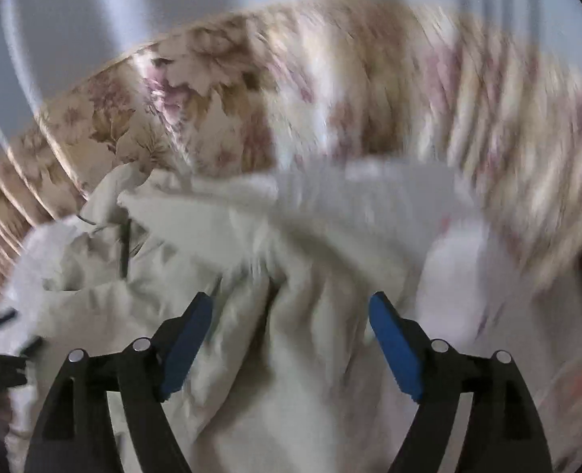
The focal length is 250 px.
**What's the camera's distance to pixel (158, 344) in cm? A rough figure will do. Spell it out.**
seven centimetres

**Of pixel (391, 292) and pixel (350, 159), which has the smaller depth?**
pixel (391, 292)

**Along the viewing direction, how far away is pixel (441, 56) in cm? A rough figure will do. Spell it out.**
twenty-three centimetres

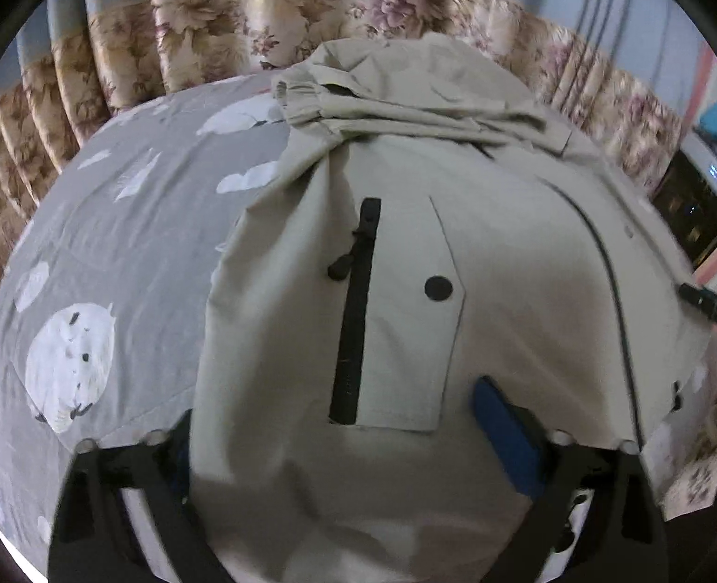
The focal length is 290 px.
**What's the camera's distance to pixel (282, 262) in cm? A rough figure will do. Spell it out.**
fourteen centimetres

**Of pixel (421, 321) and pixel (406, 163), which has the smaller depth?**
pixel (421, 321)

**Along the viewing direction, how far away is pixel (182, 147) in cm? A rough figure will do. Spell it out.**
twenty-three centimetres

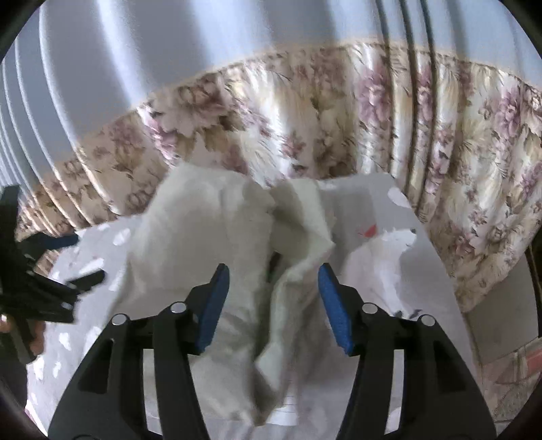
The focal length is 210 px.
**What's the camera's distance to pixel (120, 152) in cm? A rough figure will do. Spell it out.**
forty-two centimetres

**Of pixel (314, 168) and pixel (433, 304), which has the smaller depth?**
pixel (433, 304)

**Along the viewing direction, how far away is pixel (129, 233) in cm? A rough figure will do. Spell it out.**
forty-one centimetres

